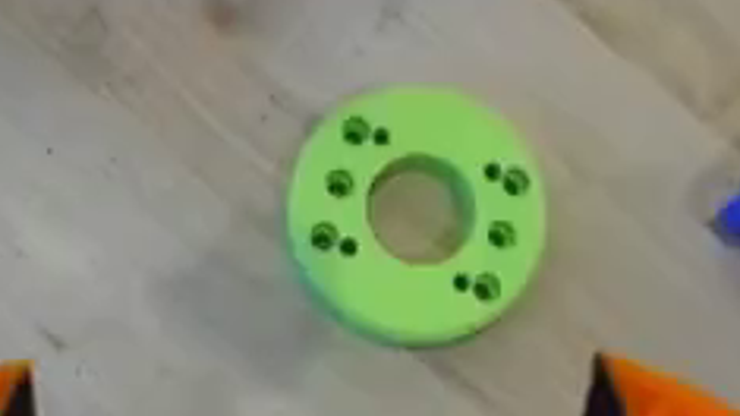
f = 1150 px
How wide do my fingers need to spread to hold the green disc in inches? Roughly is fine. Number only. 3
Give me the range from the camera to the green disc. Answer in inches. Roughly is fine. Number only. 15
